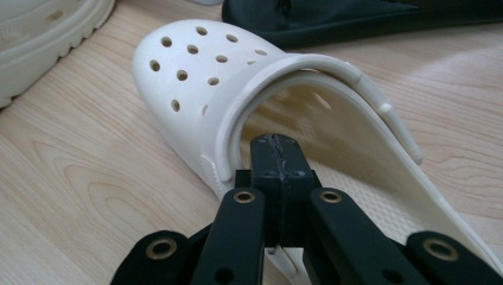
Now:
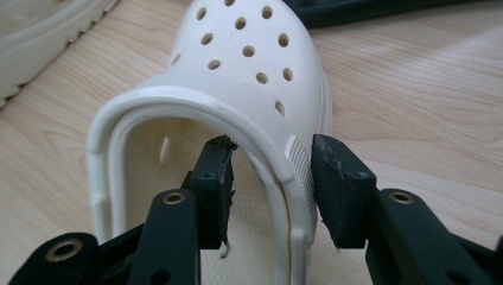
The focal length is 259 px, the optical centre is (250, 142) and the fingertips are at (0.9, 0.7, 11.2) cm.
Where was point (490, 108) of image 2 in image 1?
[442, 130]
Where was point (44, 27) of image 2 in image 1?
[36, 44]
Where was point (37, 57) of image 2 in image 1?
[29, 71]
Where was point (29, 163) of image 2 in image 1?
[16, 171]
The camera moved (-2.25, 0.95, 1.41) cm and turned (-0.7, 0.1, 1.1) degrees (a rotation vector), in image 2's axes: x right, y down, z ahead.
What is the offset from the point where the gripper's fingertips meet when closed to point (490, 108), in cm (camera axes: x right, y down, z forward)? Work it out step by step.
Same point in image 1: (442, 130)
Lens distortion: small
Without the rotation = (442, 130) rotated by (0.7, -0.1, -1.1) degrees = (441, 123)
Disparity in x = 441 - 490 = -49 px
Pixels from centre = 441 - 250 = 191 px
Depth = (focal length · move right - pixels from centre · move ahead) / disparity = (259 · (-2.25) - 191 · 1.41) / (-49) = (-582.75 - 269.31) / (-49) = -852.06 / (-49) = 17.4 cm
Right of the camera ≈ 16.3 cm
Down from the camera ≈ -2.3 cm
Offset = (right, down, depth) - fingertips = (16.3, -2.3, 17.4) - (0.9, 0.7, 11.2) = (15.4, -3.0, 6.2) cm
Would closing now pinch that exact spot? no
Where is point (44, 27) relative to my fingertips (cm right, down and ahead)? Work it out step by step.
Same point in image 1: (36, 44)
Lens distortion: small
Without the rotation = (36, 44) rotated by (0.7, -0.1, -1.1) degrees = (32, 44)
Disparity in y = 44 - 27 = 17 px
Pixels from centre = 44 - 142 = -98 px
Depth = (focal length · move down - pixels from centre · move ahead) / disparity = (259 · 0.95 - (-98) · 1.41) / 17 = (246.05 - (-138.18)) / 17 = 384.23 / 17 = 22.6 cm
Right of the camera ≈ -18.2 cm
Down from the camera ≈ -10.1 cm
Offset = (right, down, depth) - fingertips = (-18.2, -10.1, 22.6) - (0.9, 0.7, 11.2) = (-19.1, -10.8, 11.4) cm
Would closing now pinch that exact spot? no
